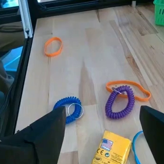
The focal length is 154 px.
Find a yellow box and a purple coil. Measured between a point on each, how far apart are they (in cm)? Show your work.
Yellow box: pixel (110, 150), depth ≈ 19.2 cm
Purple coil: pixel (119, 104), depth ≈ 25.1 cm
Offset across the image ≈ 5.6 cm
Depth offset = 25.1 − 19.2 = 5.9 cm
Straight-line distance = √(offset across the image² + depth offset²) = √(5.6² + 5.9²) = 8.1 cm
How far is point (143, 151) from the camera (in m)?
0.200
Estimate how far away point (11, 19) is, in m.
0.470
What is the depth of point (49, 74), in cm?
31.1
